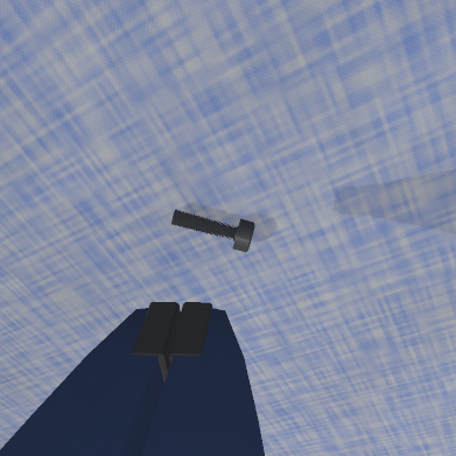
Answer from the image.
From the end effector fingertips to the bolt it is 0.051 meters.
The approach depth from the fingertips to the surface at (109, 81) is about 0.062 meters.
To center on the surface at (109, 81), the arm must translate left.
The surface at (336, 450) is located 0.174 meters from the end effector's fingertips.
